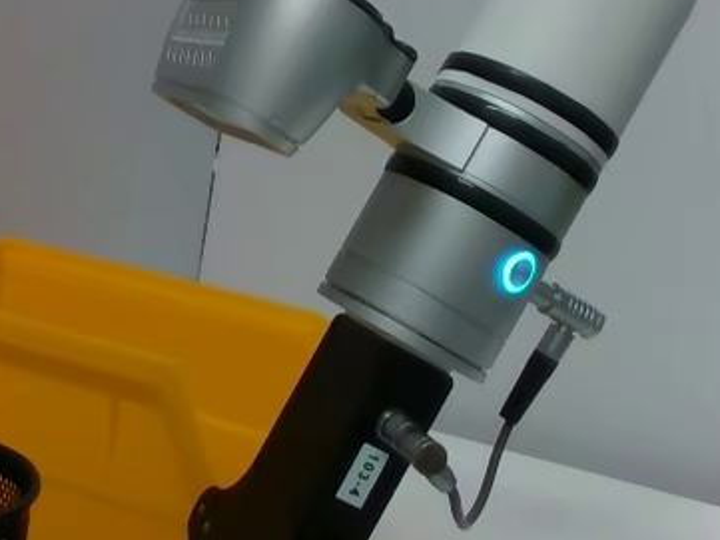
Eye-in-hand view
Q: Point (587, 56) and point (703, 533): how much farther off is the second one?
A: about 38.3 cm
Q: From where the camera is, is the yellow bin at (56, 339) the more distant one compared to point (264, 192)?
A: no
Q: Is point (150, 369) nearer to the camera than point (641, 136), or the other way round?
A: point (150, 369)
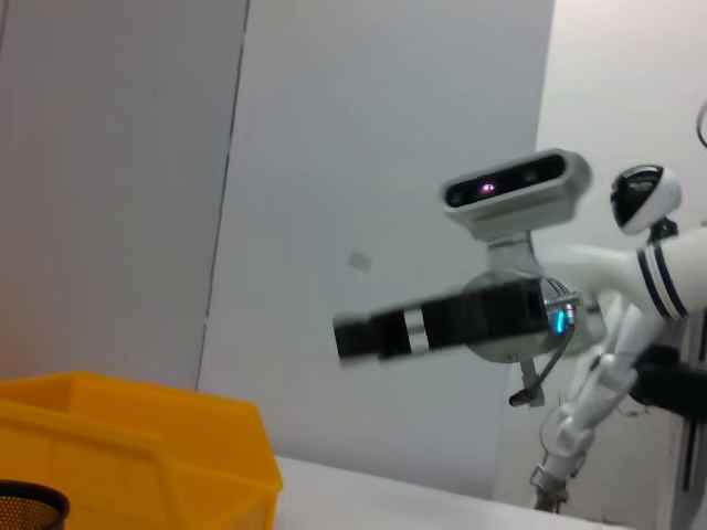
Q: Point (211, 162) and point (599, 480): how much farther off is the second one?
A: about 129.1 cm
Q: From where the camera is, is point (692, 160) the more distant one compared to the pale grey wall at (365, 166)?
A: yes
Q: Is point (410, 361) nearer to the camera than point (647, 28), or the other way round?
A: point (410, 361)
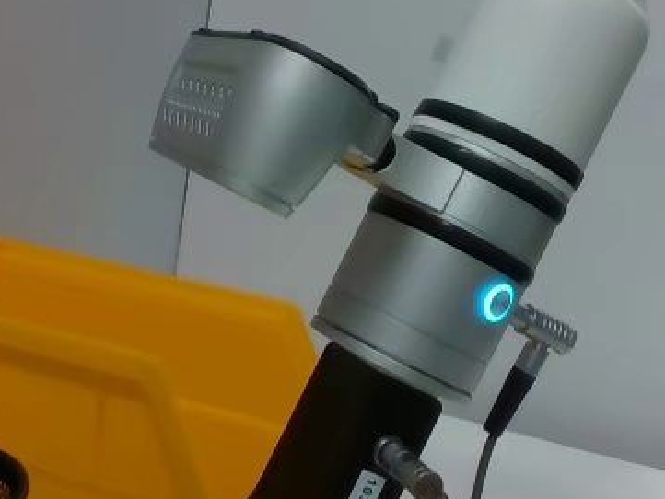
Q: Point (199, 313) and point (111, 201): how much farther off is the second one?
A: about 22.0 cm
Q: From where the camera is, is point (238, 428) the more distant one compared to point (608, 323)?
A: no
Q: Is point (662, 15) nearer to the camera than point (142, 435), or the other way round?
A: point (142, 435)
